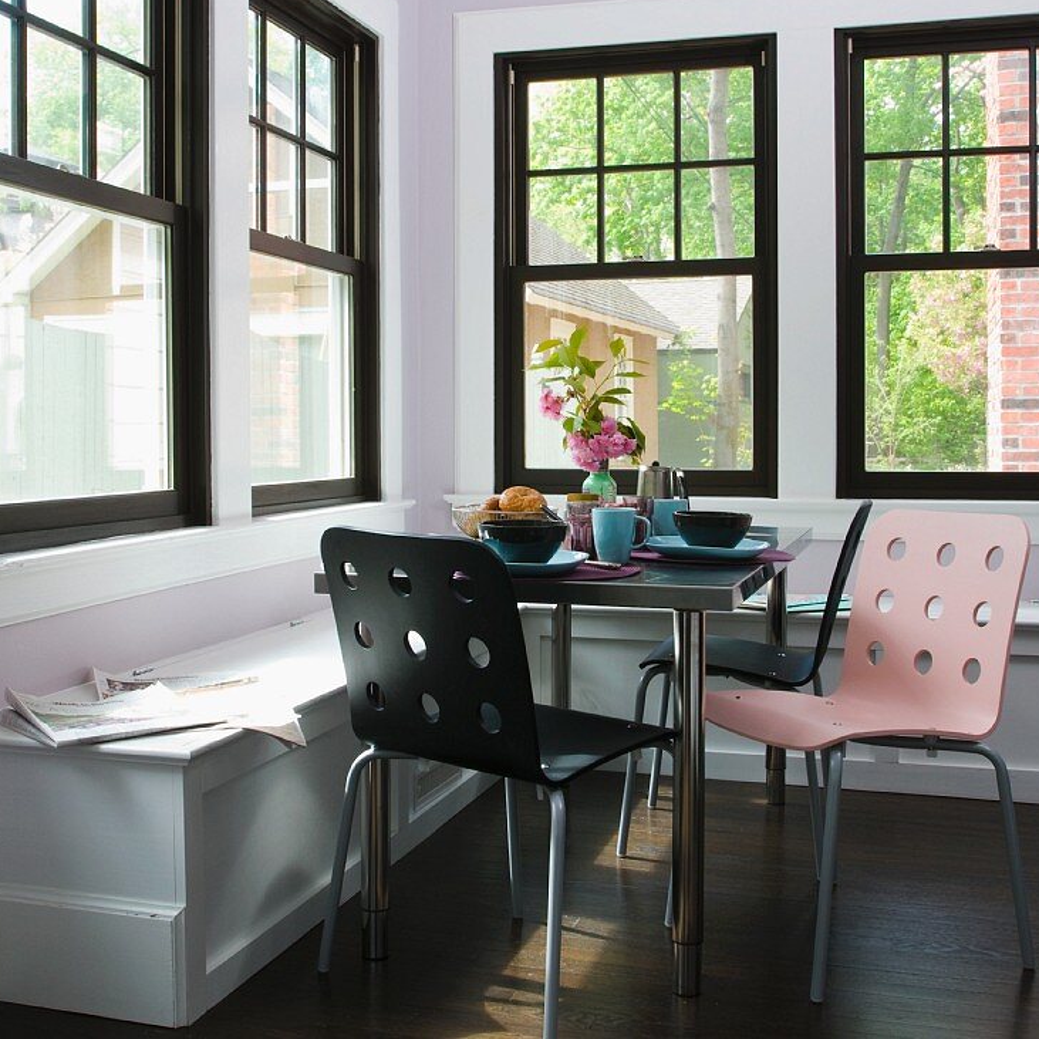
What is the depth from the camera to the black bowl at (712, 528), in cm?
293.6
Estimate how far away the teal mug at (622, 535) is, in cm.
273.6
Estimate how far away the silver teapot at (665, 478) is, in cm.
341.8
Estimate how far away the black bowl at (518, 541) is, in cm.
261.5
